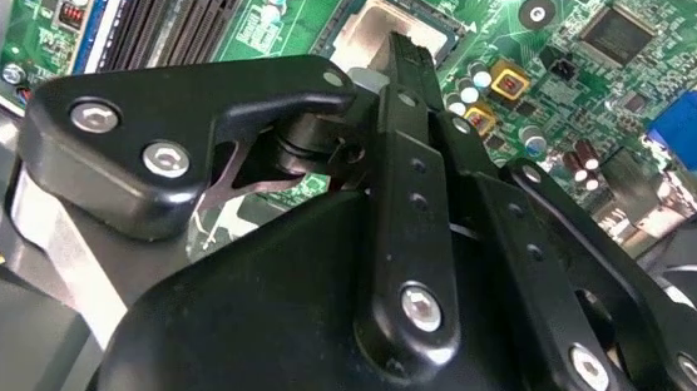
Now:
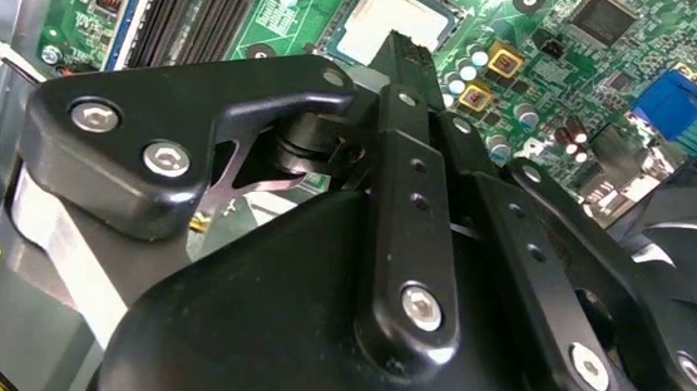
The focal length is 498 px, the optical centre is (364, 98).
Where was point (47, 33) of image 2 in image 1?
[8, 50]
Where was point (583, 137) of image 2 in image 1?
[594, 162]
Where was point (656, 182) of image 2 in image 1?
[677, 216]
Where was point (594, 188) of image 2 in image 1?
[605, 215]
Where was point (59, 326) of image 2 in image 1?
[27, 364]
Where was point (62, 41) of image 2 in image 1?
[25, 60]
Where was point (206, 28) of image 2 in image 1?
[181, 45]
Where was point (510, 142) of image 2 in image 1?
hidden
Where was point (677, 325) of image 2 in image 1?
on the gripper
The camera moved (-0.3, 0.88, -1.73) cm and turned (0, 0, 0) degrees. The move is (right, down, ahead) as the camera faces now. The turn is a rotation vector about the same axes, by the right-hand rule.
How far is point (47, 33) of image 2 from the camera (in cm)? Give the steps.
In image 1: (8, 50)
Lens distortion: small
Without the rotation = (8, 50) rotated by (0, 0, 0) degrees = (8, 50)
Parallax in x = 8 - 47 = -39 px
Pixels from centre = 8 - 364 = -356 px
Depth = (focal length * move right - pixels from centre * move ahead) / parallax = (498 * (-0.3) - (-356) * (-1.73)) / (-39) = (-149.4 - 615.88) / (-39) = -765.28 / (-39) = 19.6 cm
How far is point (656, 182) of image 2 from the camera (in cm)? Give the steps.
In image 1: (677, 216)
Lens distortion: small
Without the rotation = (677, 216) rotated by (0, 0, 0) degrees = (677, 216)
Parallax in y = 216 - 182 = 34 px
Pixels from centre = 216 - 98 = 118 px
Depth = (focal length * move down - pixels from centre * move ahead) / parallax = (498 * 0.88 - 118 * (-1.73)) / 34 = (438.24 - (-204.14)) / 34 = 642.38 / 34 = 18.9 cm
